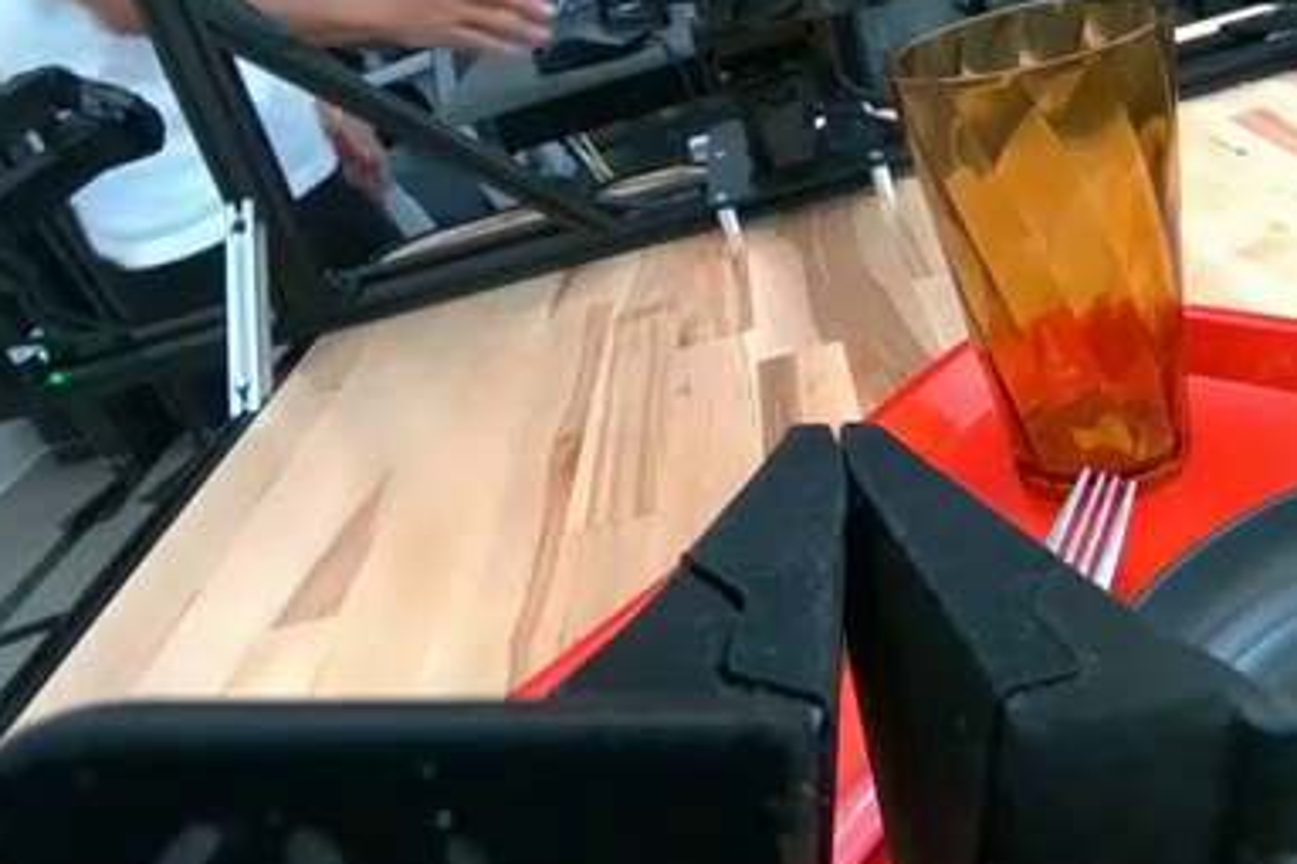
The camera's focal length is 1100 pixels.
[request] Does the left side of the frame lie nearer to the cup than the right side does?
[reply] No
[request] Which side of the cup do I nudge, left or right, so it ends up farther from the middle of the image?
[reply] Left
